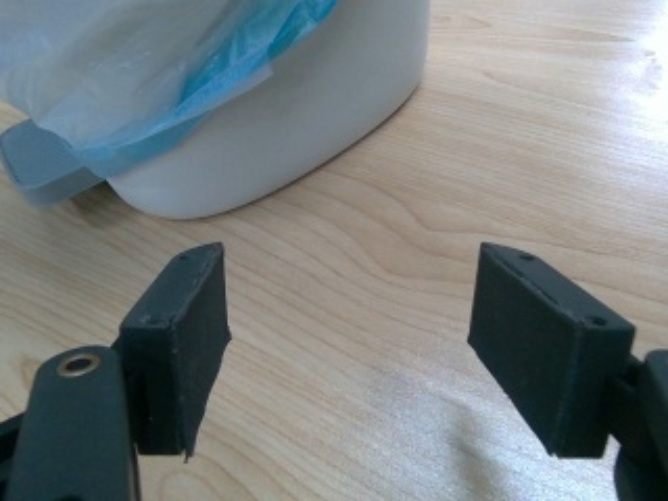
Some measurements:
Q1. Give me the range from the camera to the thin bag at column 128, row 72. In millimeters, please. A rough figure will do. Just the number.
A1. 131

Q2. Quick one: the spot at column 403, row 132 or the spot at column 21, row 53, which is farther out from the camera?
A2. spot at column 403, row 132

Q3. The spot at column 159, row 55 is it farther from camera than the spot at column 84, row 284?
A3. no

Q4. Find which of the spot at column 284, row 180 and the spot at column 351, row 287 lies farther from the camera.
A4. spot at column 284, row 180

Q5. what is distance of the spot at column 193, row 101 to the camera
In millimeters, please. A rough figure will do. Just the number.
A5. 140

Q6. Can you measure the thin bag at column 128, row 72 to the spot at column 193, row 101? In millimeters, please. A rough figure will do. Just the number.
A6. 20

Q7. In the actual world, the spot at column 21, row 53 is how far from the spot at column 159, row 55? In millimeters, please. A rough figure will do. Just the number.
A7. 39

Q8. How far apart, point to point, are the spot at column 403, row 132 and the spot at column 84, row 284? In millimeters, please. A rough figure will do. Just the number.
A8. 155

